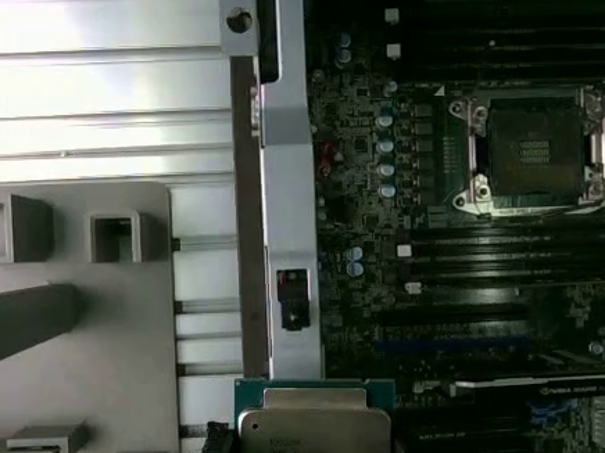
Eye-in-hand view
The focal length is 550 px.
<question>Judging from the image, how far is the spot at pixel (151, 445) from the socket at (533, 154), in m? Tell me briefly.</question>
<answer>The distance from the spot at pixel (151, 445) to the socket at (533, 154) is 0.294 m.</answer>
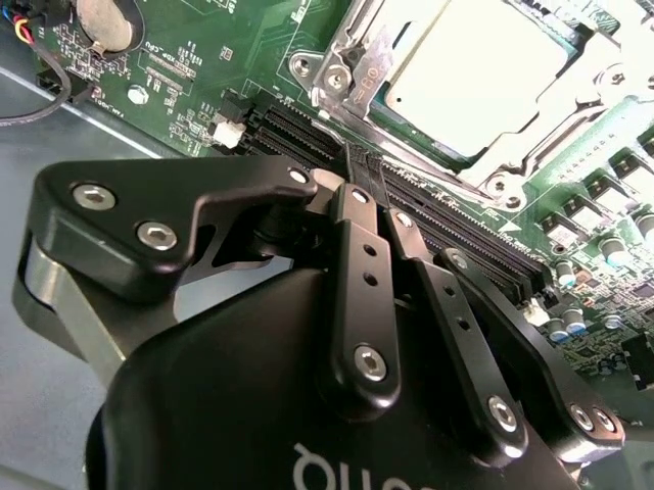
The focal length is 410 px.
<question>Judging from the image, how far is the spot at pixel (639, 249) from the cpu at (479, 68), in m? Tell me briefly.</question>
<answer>The distance from the spot at pixel (639, 249) to the cpu at (479, 68) is 0.104 m.</answer>
